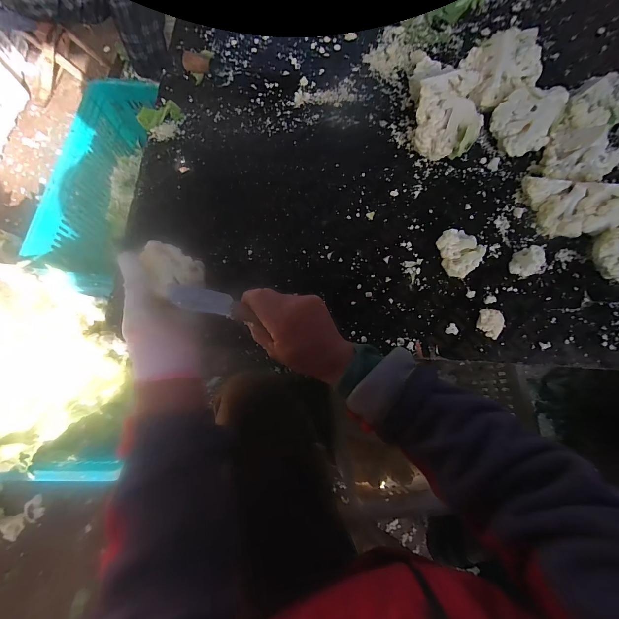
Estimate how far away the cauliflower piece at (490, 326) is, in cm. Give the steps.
Edge pixels: (492, 309), (492, 339)
Actual size ≈ 4.9 cm
Size in pixels = 339 - 309 = 30 px
Focal length ≈ 300 px
Depth = focal length · actual size / size in pixels = 300 · 4.9 / 30 = 49.0 cm
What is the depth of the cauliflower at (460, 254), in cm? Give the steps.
Edge pixels: (440, 236), (475, 269)
Actual size ≈ 8.2 cm
Size in pixels = √((475 - 440)² + (269 - 236)²) = 48 px
Depth = focal length · actual size / size in pixels = 300 · 8.2 / 48 = 51.2 cm
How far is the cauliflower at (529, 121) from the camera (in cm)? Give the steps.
Edge pixels: (491, 114), (561, 113)
Actual size ≈ 12.8 cm
Size in pixels = √((561 - 491)² + (114 - 113)²) = 70 px
Depth = focal length · actual size / size in pixels = 300 · 12.8 / 70 = 54.9 cm
